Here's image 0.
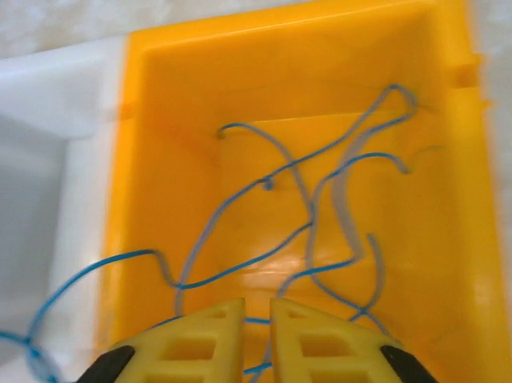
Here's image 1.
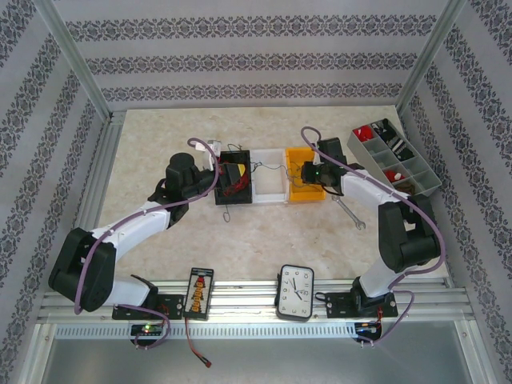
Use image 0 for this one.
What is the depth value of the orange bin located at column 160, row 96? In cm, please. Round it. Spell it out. Thirteen centimetres
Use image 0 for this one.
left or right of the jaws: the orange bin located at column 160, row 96 Left
